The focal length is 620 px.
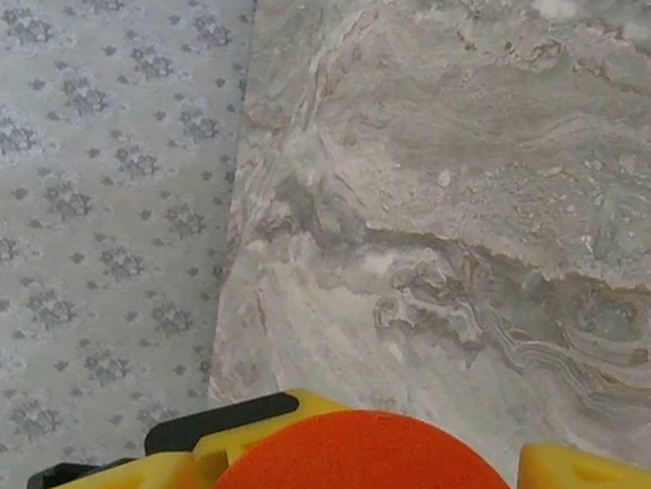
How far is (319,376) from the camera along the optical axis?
1.575ft

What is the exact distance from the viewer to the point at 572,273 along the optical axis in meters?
0.289

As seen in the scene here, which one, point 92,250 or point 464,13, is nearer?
point 464,13

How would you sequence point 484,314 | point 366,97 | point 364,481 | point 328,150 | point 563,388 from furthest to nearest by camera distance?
1. point 328,150
2. point 366,97
3. point 484,314
4. point 563,388
5. point 364,481

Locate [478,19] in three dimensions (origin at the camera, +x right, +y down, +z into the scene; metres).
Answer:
(0.094, -0.138, 0.373)

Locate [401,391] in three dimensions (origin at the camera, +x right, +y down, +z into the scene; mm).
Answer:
(48, 94, 390)

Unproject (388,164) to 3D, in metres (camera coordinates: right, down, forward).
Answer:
(0.045, -0.057, 0.437)

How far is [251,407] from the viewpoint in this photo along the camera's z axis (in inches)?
6.16

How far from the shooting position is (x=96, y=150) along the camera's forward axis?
68.6cm

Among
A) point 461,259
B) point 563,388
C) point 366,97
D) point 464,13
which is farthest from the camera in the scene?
point 366,97

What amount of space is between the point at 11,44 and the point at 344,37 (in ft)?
1.193

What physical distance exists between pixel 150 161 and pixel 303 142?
24.0 centimetres

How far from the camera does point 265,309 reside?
1.900 ft

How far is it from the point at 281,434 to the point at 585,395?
0.228 meters

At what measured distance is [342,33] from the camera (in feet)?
1.717

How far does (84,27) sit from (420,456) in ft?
2.328

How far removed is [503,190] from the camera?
337 millimetres

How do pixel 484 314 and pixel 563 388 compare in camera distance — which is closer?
pixel 563 388

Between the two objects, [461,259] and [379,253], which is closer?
[461,259]

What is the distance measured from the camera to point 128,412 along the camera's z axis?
0.699 metres

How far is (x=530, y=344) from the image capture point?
30.6 centimetres

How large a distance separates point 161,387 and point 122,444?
73 millimetres

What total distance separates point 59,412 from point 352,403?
0.385 m
